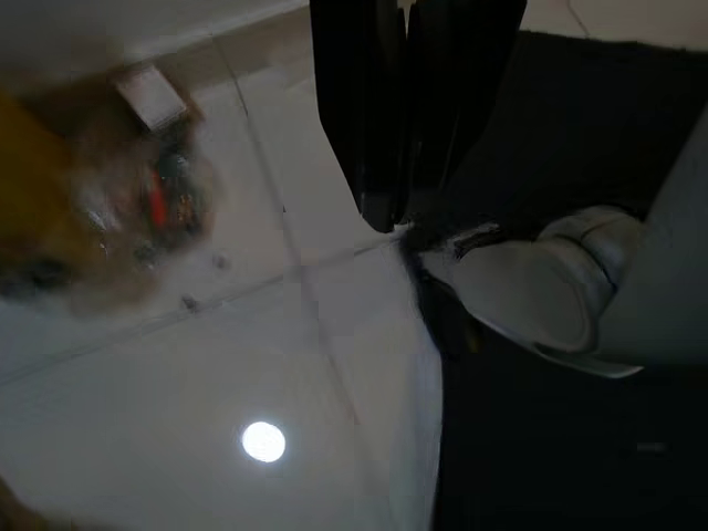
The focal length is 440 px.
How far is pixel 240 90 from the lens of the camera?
0.75 m

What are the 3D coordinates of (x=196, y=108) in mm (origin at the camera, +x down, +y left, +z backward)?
(-283, 276, -743)

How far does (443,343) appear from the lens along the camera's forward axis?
23.38 inches

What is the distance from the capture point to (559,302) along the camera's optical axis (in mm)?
259

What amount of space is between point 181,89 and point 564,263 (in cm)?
71.0

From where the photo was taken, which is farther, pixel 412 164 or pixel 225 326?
pixel 225 326

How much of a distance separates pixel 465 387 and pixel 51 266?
56.9 centimetres

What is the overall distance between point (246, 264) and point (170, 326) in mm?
142

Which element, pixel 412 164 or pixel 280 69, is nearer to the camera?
pixel 412 164

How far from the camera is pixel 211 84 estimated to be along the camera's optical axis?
749mm

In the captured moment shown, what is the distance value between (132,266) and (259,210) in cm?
20.5

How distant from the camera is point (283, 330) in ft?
2.08

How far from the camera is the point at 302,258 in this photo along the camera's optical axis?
2.173ft

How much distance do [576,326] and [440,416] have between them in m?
0.35

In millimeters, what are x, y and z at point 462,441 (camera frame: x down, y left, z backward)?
(214, -136, -545)

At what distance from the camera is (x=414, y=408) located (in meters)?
0.58

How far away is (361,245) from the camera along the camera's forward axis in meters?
0.66

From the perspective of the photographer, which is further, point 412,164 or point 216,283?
point 216,283

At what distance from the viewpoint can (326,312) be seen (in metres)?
0.64

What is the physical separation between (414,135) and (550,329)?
23.4cm

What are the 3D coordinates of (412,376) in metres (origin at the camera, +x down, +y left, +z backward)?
(0.144, -0.078, -0.598)
